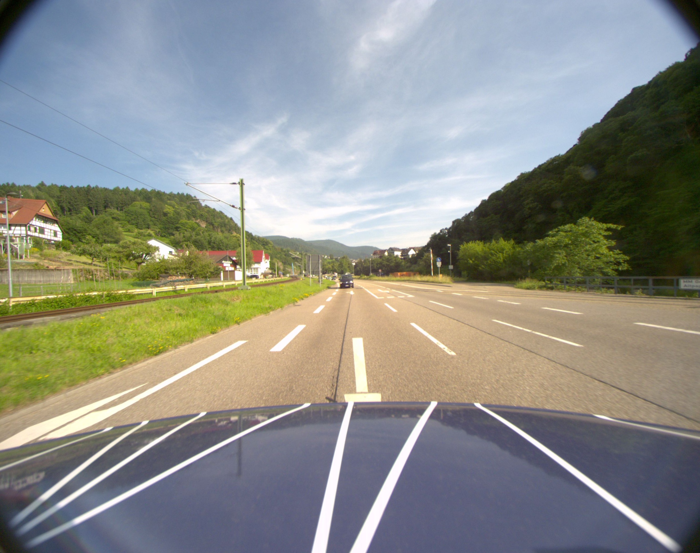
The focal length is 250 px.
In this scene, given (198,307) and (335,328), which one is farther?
(198,307)

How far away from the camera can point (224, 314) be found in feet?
30.4

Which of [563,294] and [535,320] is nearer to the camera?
[535,320]

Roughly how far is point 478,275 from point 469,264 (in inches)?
105

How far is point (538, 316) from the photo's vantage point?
8.69 meters

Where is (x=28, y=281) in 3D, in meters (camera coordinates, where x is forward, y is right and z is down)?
(26.90, -35.34, 0.21)

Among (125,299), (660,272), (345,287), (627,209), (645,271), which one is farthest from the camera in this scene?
(627,209)

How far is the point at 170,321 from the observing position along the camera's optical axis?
7222mm

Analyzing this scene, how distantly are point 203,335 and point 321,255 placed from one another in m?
29.8

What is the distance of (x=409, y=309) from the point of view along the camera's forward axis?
1191 centimetres

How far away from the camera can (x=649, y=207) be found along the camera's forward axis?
71.8 m

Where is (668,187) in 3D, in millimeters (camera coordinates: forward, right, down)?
(69040, 89122, -25759)

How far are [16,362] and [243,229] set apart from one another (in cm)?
1302

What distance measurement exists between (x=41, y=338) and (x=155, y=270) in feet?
138

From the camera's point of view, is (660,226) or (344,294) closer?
(344,294)

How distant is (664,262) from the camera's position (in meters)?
61.8

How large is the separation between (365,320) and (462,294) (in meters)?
11.2

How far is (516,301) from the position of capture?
13.2 m

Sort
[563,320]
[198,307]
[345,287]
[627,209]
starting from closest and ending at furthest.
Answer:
[563,320] → [198,307] → [345,287] → [627,209]

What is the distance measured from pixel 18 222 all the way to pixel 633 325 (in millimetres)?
86603

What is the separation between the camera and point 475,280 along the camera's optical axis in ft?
134

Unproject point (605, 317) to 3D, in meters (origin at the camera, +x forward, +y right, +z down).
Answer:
(8.23, 8.51, 1.28)

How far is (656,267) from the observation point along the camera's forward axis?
208 feet
